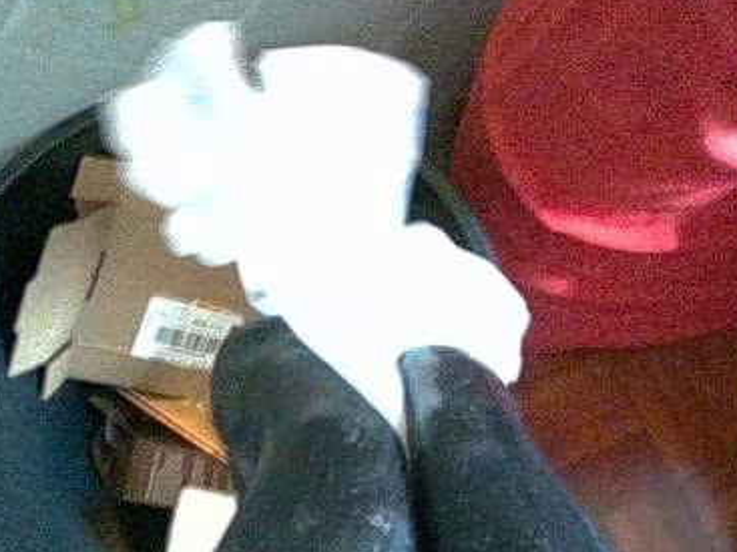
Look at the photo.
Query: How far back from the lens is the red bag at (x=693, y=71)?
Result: Around 33.2 cm.
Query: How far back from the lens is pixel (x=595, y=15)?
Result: Around 35.2 cm.
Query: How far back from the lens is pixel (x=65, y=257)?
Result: Around 45.8 cm.
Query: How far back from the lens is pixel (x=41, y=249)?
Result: Around 47.1 cm.
